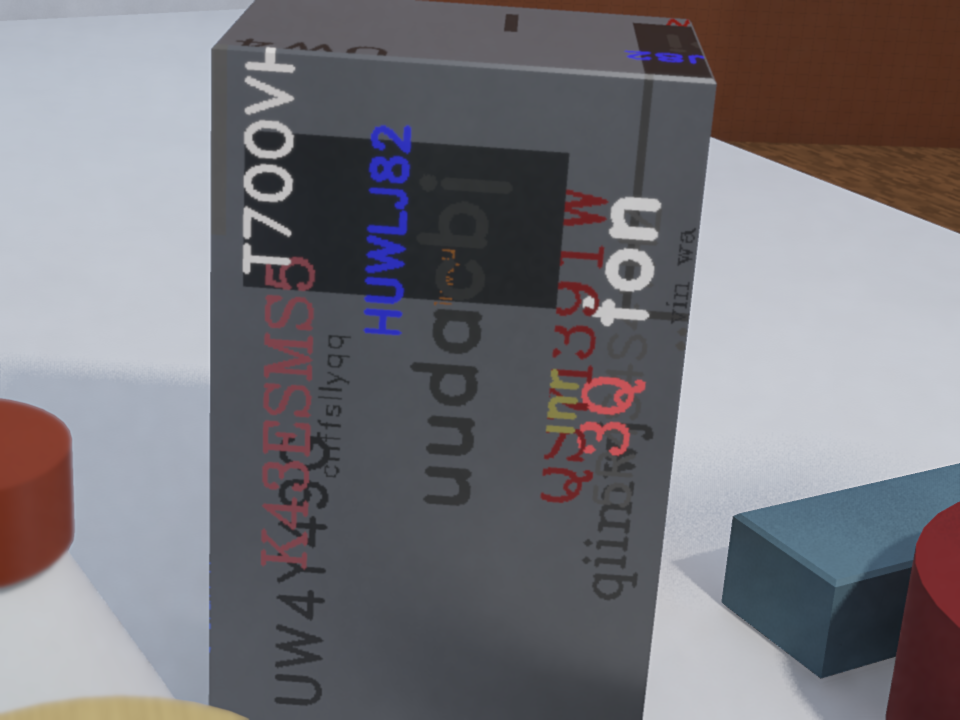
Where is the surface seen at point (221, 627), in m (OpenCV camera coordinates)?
(-0.057, 0.059, 0.379)

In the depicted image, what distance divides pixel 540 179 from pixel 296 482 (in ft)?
0.278

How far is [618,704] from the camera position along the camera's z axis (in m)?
0.382

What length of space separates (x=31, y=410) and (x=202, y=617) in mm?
233

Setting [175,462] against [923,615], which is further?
[175,462]

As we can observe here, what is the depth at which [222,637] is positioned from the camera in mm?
380

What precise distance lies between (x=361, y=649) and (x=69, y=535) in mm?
172

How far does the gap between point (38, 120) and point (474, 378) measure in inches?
23.82

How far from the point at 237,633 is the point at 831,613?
0.494 feet

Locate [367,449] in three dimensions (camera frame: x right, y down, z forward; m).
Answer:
(-0.024, 0.019, 0.361)

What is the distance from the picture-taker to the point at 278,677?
383 mm

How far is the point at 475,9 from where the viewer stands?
381mm

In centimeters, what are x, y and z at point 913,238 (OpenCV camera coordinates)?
(20.3, -5.7, 80.0)

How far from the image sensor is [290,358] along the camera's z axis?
1.161ft

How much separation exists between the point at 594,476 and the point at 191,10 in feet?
2.963

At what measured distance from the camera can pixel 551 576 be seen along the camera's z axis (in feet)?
1.217

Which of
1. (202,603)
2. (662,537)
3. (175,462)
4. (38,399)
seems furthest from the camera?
(38,399)

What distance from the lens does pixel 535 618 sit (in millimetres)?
375

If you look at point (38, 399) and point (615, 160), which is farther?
point (38, 399)

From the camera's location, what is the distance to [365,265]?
34.6 centimetres

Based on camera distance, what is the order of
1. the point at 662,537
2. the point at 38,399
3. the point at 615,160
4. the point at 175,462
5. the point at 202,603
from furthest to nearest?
1. the point at 38,399
2. the point at 175,462
3. the point at 202,603
4. the point at 662,537
5. the point at 615,160

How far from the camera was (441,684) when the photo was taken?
0.382 meters
